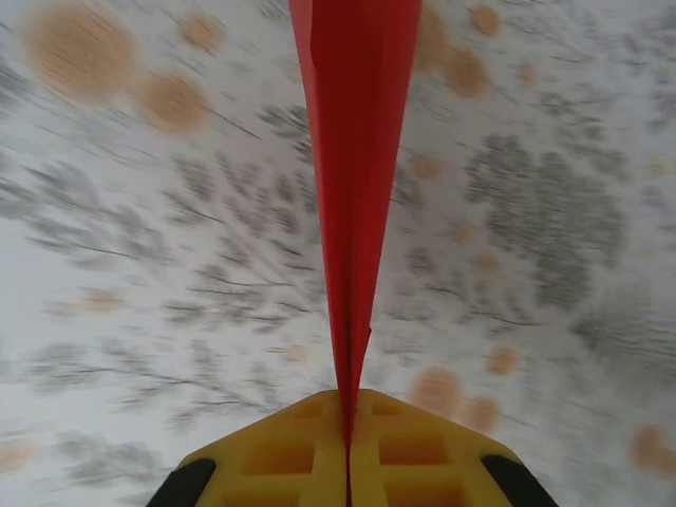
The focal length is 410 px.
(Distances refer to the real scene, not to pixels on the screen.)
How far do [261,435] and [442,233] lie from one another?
20.3cm

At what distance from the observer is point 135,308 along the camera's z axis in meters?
0.194

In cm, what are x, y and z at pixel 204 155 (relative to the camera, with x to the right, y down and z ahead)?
(-6.7, -4.8, 20.2)

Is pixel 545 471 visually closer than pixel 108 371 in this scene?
No

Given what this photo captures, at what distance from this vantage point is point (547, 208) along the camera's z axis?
28.5cm

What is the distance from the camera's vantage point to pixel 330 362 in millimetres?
231

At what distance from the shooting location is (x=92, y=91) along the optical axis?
18.4 centimetres

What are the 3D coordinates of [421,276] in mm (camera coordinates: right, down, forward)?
(49, 14, 250)

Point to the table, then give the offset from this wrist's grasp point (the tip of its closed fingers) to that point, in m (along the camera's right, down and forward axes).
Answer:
(127,264), offset (-0.101, -0.030, 0.098)

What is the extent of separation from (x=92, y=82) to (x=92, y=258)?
0.259 ft

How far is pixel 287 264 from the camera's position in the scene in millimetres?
220

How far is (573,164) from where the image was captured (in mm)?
292

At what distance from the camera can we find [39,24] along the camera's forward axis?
176mm

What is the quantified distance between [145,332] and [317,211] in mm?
105

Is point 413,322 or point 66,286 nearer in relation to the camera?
point 66,286

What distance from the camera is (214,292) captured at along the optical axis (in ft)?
0.678

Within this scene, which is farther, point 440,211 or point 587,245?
point 587,245

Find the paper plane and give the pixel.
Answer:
(354, 158)

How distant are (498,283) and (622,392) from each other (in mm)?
156
